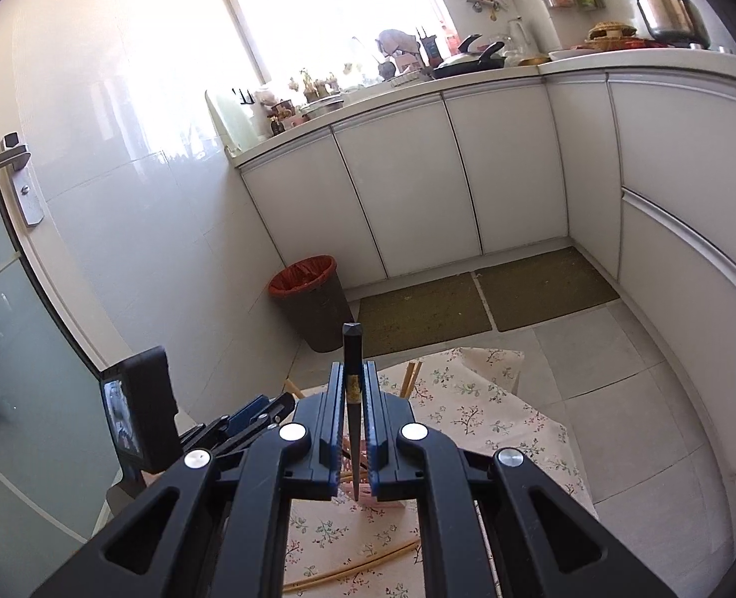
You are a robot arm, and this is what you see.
(1) How do the surface at (x=386, y=160) and the surface at (x=440, y=300) compare, which is closer to the camera?
Solution: surface at (x=386, y=160)
(2) How do the surface at (x=477, y=354) and the surface at (x=220, y=207) compare, which is closer to the camera?
Solution: surface at (x=477, y=354)
(3) How do the surface at (x=264, y=462) and the surface at (x=545, y=277) compare, which is closer to the camera?
Solution: surface at (x=264, y=462)
(4) How far from the camera would you say the surface at (x=209, y=475) is (cm)? No need to be exact. Digits only.
Solution: 6
(5) What's the spatial distance between the surface at (x=264, y=462) and the surface at (x=545, y=277) (cm)? No need to be exact. Digits only.
Solution: 122
